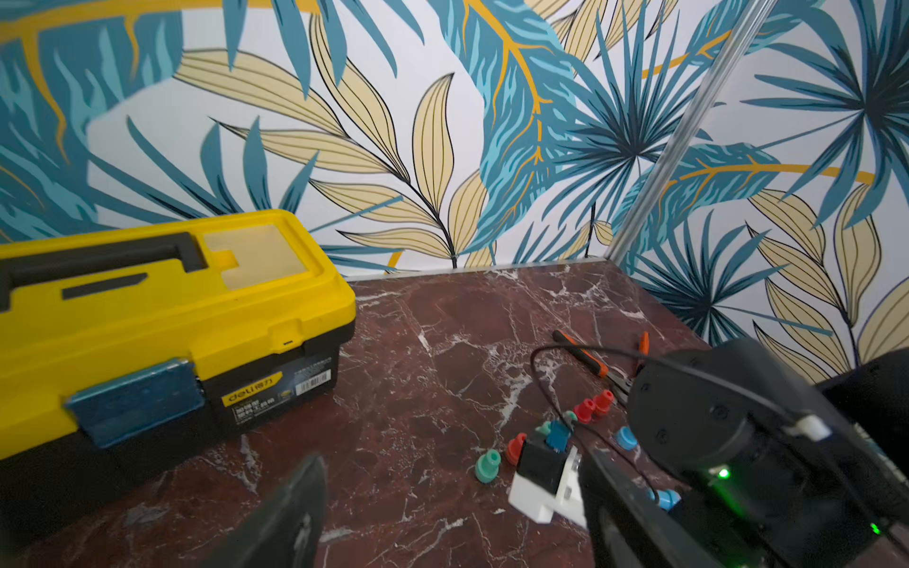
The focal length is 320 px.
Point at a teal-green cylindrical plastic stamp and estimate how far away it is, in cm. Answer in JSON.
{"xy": [487, 464], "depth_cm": 37.0}
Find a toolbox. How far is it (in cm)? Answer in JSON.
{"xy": [175, 330], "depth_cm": 24.0}
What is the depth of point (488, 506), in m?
0.37
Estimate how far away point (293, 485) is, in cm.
7.8
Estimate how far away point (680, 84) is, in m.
0.70
